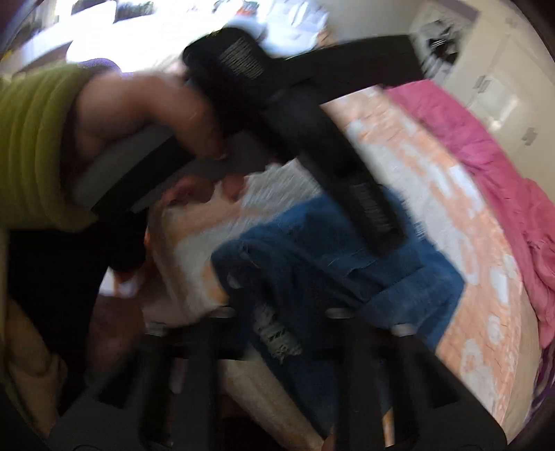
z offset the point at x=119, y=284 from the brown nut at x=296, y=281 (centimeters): No brown nut in this image
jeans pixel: x=399, y=277
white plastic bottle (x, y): No white plastic bottle visible
